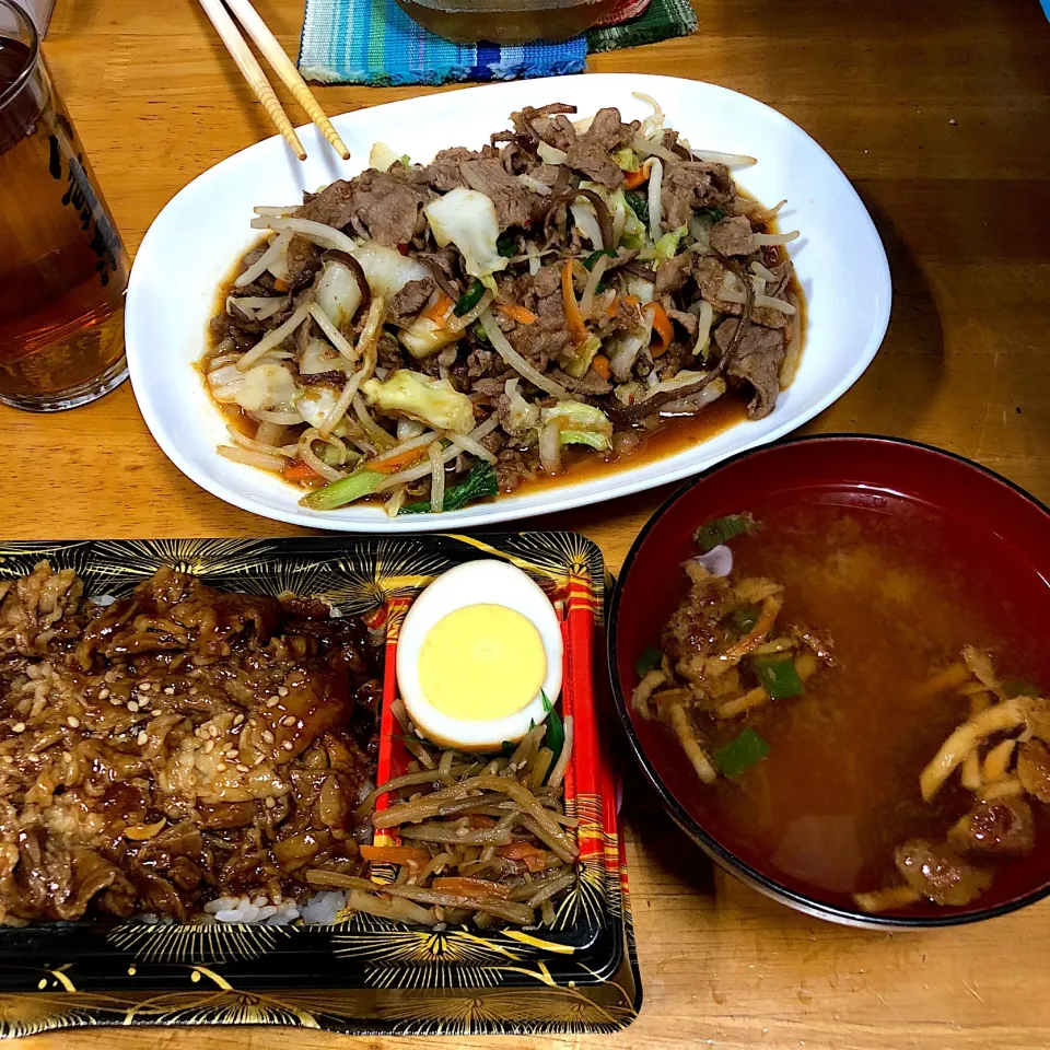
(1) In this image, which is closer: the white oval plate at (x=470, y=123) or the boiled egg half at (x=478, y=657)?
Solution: boiled egg half
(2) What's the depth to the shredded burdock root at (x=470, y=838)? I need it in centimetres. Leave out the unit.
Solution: 30.6
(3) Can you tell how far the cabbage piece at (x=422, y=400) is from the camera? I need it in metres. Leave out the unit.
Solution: 0.395
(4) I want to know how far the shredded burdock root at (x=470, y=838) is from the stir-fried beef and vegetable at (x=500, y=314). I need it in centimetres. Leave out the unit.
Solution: 17.9
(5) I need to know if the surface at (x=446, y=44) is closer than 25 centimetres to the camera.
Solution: No
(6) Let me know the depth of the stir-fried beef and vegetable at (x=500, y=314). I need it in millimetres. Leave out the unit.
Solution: 400
